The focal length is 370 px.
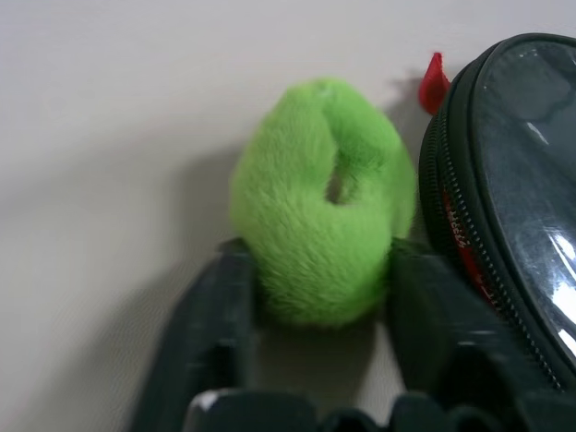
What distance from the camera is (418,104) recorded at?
15.5 centimetres

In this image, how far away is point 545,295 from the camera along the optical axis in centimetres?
9.3

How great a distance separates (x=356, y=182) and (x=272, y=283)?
34mm

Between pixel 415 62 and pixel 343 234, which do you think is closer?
pixel 343 234

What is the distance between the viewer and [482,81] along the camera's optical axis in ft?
0.360

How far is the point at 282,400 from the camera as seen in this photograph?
0.055 meters

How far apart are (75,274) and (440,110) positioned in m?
0.116

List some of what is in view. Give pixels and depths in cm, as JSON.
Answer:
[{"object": "green plush", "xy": [319, 201], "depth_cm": 8.4}]

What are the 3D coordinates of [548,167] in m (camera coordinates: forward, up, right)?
(0.117, 0.016, 0.086)

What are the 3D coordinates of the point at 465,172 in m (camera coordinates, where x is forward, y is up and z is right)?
(0.093, 0.011, 0.046)

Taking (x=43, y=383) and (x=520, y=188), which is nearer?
(x=43, y=383)

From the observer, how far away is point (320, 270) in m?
0.078

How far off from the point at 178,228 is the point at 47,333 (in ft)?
0.134

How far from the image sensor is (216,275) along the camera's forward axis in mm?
72

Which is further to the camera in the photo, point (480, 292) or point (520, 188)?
point (520, 188)

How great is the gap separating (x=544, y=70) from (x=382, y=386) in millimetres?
122

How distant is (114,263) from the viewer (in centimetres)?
9.7

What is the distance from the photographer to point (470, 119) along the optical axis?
0.102m
